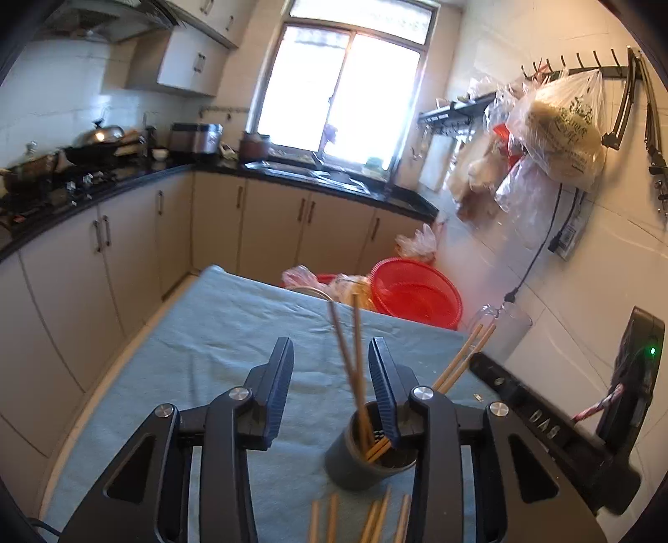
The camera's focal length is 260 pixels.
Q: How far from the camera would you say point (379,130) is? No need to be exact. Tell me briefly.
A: Around 1.7 meters.
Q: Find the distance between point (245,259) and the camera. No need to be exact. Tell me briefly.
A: 1.6 meters, roughly.
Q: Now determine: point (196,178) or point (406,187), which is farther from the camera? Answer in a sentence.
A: Point (406,187) is more distant.
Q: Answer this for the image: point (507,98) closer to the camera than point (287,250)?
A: yes
